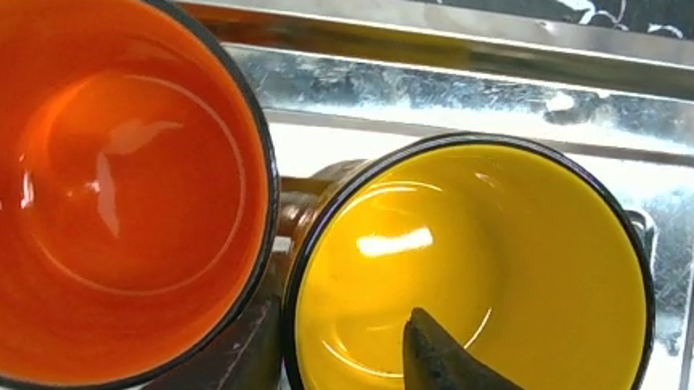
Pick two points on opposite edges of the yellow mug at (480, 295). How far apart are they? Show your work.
Physical span ≈ 8.3 cm
Endpoints: (286, 369), (634, 237)
Span in the image = √((634 - 286)² + (369 - 237)²) = 372 px
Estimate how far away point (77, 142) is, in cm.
20.2
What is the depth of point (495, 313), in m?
0.19
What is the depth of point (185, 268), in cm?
20.9
